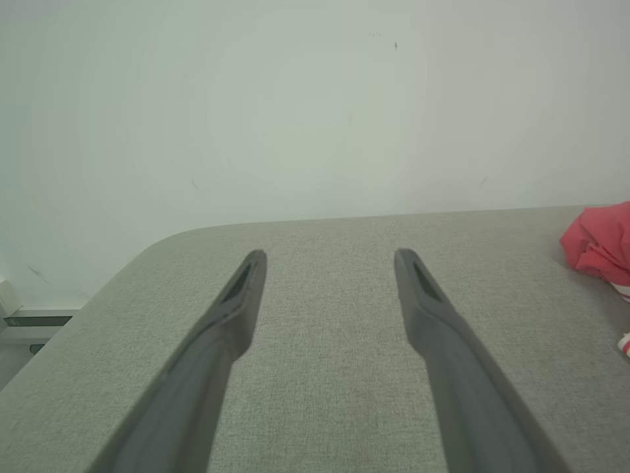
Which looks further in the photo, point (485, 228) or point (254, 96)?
point (254, 96)

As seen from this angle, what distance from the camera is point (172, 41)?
1.854ft

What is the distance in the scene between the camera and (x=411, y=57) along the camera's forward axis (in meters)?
0.555

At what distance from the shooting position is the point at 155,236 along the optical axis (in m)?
0.716

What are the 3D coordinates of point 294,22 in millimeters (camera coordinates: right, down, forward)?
(-33, -360, 545)

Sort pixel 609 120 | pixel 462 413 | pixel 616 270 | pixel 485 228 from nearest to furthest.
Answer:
pixel 462 413
pixel 616 270
pixel 485 228
pixel 609 120

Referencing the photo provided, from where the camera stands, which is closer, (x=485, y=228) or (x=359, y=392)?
(x=359, y=392)

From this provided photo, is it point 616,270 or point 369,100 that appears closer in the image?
point 616,270

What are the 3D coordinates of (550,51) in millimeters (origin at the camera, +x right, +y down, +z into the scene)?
(410, -323, 537)

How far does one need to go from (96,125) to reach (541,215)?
791mm

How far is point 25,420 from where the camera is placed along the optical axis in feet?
0.778

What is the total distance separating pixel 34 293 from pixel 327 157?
2.647 ft

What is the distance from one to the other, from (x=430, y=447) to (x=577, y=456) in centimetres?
8.7

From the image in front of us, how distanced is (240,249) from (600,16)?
0.710 m

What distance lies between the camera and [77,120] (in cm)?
62.4

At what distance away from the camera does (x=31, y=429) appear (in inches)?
9.06

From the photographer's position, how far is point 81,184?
26.66 inches

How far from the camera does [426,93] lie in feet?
1.891

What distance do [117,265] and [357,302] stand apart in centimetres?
67.3

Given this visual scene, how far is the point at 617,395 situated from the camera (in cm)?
19.8

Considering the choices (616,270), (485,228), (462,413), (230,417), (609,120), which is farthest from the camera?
(609,120)

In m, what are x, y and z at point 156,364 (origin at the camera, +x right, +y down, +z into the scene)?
(-0.133, 0.108, 0.266)

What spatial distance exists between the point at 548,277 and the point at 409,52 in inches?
17.38
